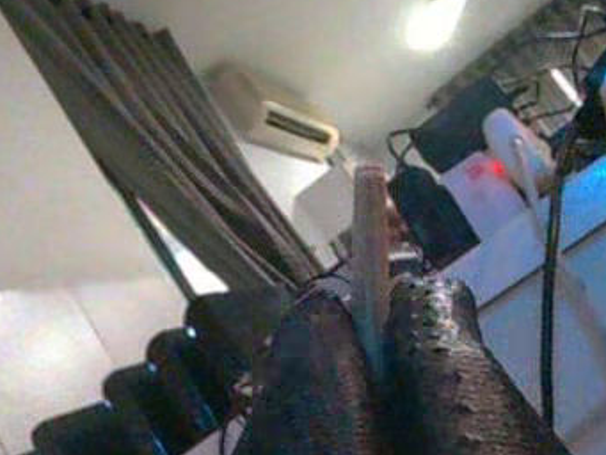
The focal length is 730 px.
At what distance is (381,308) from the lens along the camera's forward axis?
0.293ft

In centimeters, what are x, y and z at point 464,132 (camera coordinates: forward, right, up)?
(54.2, 12.1, 7.1)

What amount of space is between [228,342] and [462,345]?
56.6 cm

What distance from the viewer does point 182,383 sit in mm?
659

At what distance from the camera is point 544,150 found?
487mm

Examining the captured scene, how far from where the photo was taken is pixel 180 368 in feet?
2.17

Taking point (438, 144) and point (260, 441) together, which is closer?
point (260, 441)

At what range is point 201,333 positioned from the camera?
2.100ft

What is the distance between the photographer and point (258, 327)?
0.68m

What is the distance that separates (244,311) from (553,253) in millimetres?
336

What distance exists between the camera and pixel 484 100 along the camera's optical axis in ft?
1.75

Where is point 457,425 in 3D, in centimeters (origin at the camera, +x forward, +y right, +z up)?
(6.4, 1.4, -1.8)

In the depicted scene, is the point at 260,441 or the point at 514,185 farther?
the point at 514,185

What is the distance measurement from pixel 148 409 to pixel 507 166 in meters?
0.40

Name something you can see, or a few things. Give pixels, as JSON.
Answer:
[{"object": "thin brown stick", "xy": [370, 253]}]

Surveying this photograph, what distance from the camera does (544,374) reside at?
1.290ft
